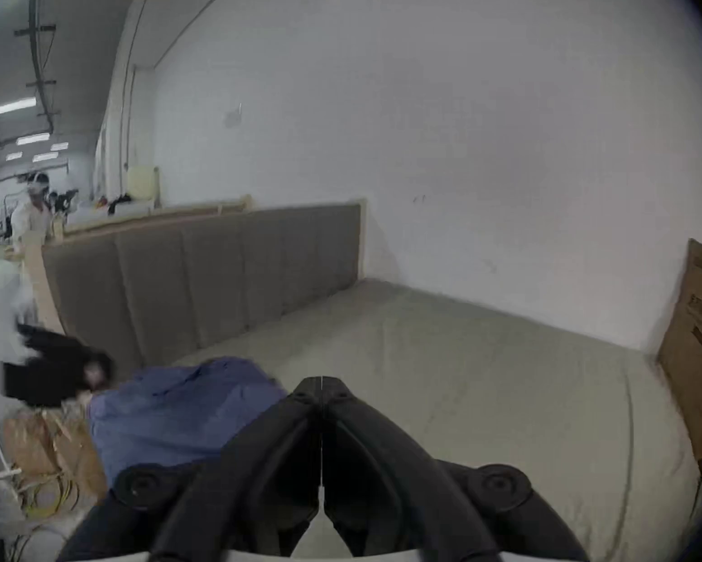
Can you tell me whether the spot at (x=396, y=135) or the spot at (x=141, y=163) is closer to the camera?
The spot at (x=396, y=135) and the spot at (x=141, y=163) differ in depth, and the closer of them is the spot at (x=396, y=135).

Which is further into the scene, the spot at (x=302, y=364) or the spot at (x=117, y=162)?
Comparing how far the spot at (x=302, y=364) and the spot at (x=117, y=162) are from the camera, the farther is the spot at (x=117, y=162).

ok so the spot at (x=282, y=93) and the spot at (x=295, y=300), which one is further away from the camera in this shot
Of the spot at (x=282, y=93) and the spot at (x=295, y=300), the one farther from the camera is the spot at (x=282, y=93).

Give an estimate of the distance between the spot at (x=141, y=163) and the spot at (x=302, y=364).
From the spot at (x=141, y=163) to the spot at (x=302, y=364) it is 3.98 meters.

Estimate the camera's range to the spot at (x=190, y=176).
The spot at (x=190, y=176) has a depth from the camera of 2.15 meters.

What is the direct line distance between the spot at (x=117, y=162) and the spot at (x=190, y=176)?
The real-world distance between the spot at (x=117, y=162) and the spot at (x=190, y=176) is approximately 1.80 meters.

I'd like to know the distance between the spot at (x=396, y=135) and the spot at (x=282, y=93).
The distance from the spot at (x=396, y=135) to the spot at (x=282, y=93) is 0.81 meters.

